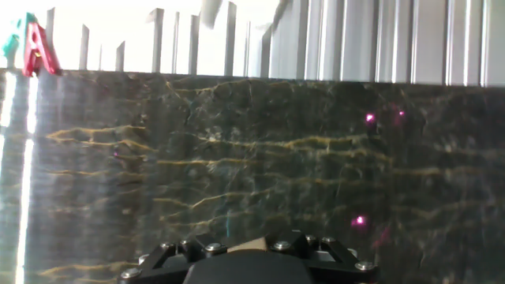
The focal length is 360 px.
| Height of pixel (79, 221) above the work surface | 0 mm. |
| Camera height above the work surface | 385 mm. |
